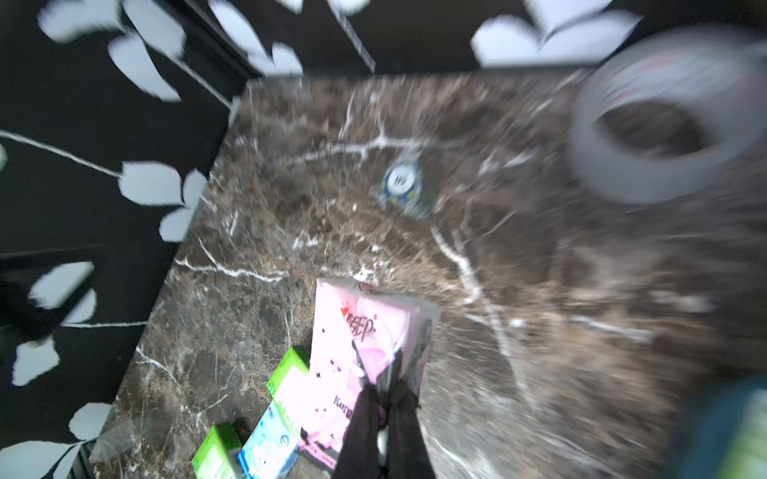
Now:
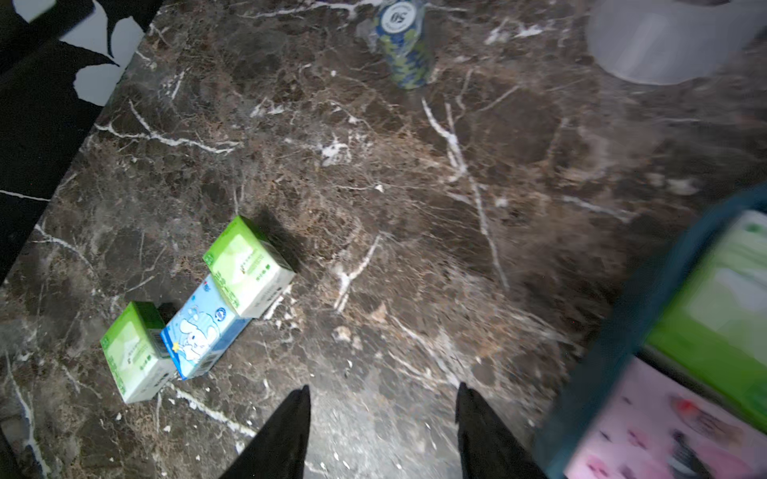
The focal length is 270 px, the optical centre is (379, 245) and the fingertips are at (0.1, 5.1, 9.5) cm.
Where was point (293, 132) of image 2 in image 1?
[327, 261]
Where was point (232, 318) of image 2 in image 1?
[295, 444]
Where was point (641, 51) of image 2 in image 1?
[622, 178]
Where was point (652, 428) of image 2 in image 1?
out of view
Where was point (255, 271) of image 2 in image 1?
[310, 402]
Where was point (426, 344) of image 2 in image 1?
[466, 467]
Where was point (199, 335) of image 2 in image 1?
[269, 459]
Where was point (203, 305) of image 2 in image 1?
[270, 431]
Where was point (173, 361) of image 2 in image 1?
out of view
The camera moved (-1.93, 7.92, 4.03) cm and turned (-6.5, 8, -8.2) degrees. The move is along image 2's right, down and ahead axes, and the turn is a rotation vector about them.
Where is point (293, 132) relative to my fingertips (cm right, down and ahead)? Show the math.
Match in image 1: (327, 261)
Lens distortion: small, but non-square pixels can throw off triangulation
Depth by eye ≈ 28.3 cm
Right of the camera ≈ -9.1 cm
Down from the camera ≈ -11.1 cm
From the fingertips = (right, down, depth) - fingertips = (-9.1, -11.1, 28.3) - (0.1, 5.1, 9.5) = (-9.2, -16.2, 18.8) cm
Between the fingers? no
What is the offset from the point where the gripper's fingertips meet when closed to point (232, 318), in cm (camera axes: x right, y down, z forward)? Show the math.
Match in image 1: (295, 444)
Lens distortion: small, but non-square pixels can throw off triangulation
Depth by eye ≈ 23.0 cm
Right of the camera ≈ -12.6 cm
Down from the camera ≈ 5.8 cm
From the fingertips = (right, down, depth) - fingertips = (-12.6, 5.8, 23.0) - (0.1, 5.1, 9.5) = (-12.7, 0.7, 13.5) cm
Between the fingers? no
